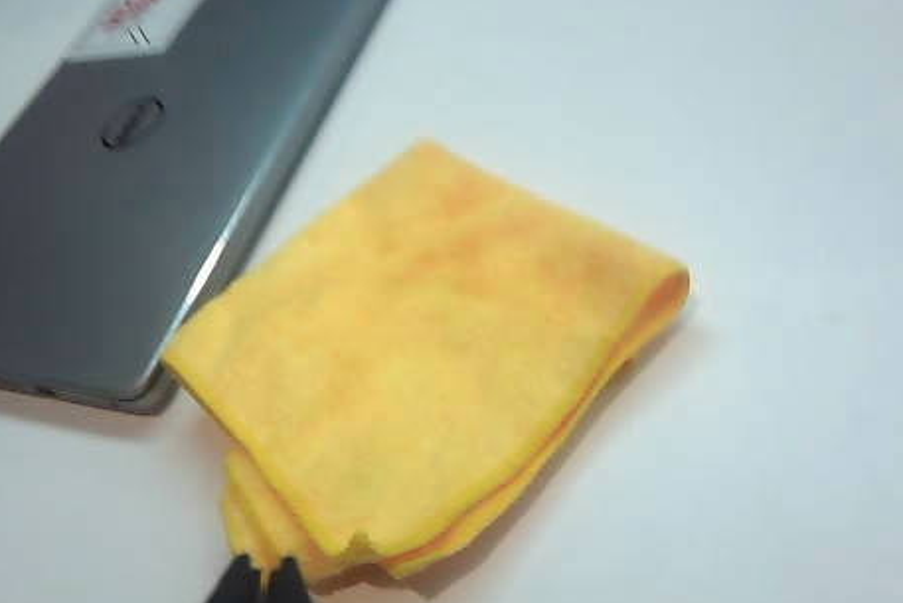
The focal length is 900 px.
Q: If you cut the photo vertically between the laptop and the rag, would the rag be on the left-hand piece?
A: no
Q: A person stands across from the camera looking straight at it. To that person, is the rag on the left or right side of the laptop?
A: left
Q: Assuming they are the same real size, which would fill less of this camera's frame, the laptop or the rag?
A: the laptop
